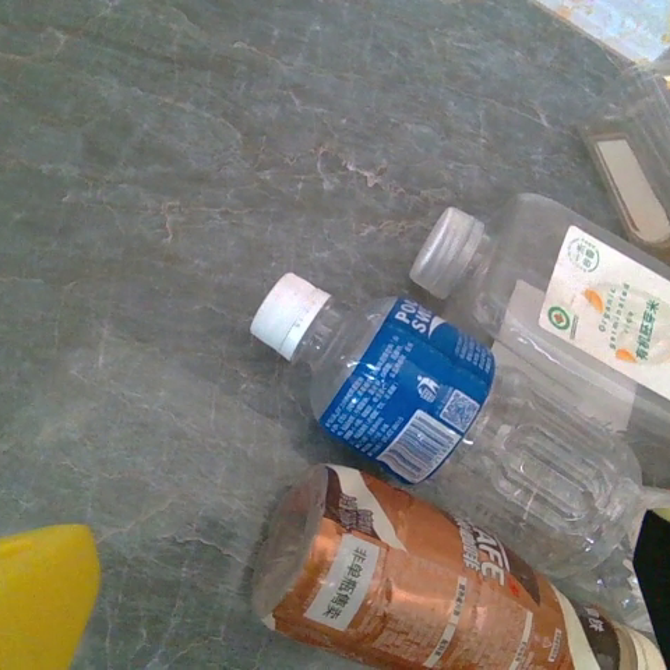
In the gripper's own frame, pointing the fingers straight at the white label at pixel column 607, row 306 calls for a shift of 10.9 centimeters to the right and 2.3 centimeters down.
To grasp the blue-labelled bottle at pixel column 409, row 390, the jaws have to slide right.
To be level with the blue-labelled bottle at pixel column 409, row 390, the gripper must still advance 9.7 centimeters.
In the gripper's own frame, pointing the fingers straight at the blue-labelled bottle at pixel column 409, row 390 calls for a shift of 1.6 centimeters to the right and 3.0 centimeters down.
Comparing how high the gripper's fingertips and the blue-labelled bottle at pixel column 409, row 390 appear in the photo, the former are lower.
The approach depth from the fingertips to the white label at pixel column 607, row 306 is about 16.0 centimeters.
